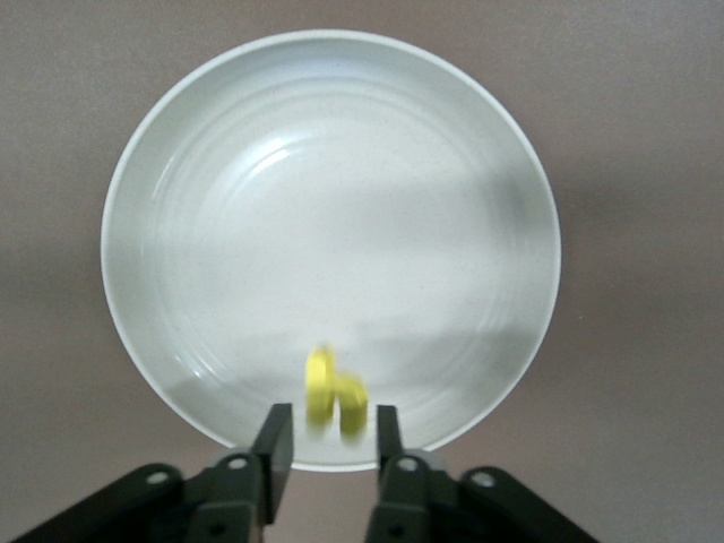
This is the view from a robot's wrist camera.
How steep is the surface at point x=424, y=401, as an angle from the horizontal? 26 deg
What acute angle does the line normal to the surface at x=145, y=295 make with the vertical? 36 deg
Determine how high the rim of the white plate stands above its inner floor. 21 mm
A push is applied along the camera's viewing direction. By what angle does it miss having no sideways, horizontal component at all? 16 deg
